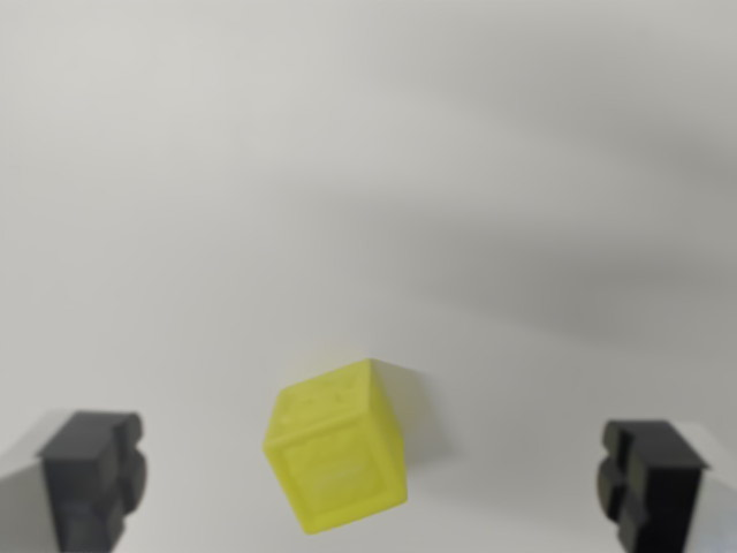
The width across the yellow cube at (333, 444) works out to 2.7 in.
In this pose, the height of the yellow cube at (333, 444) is 2.0 in.
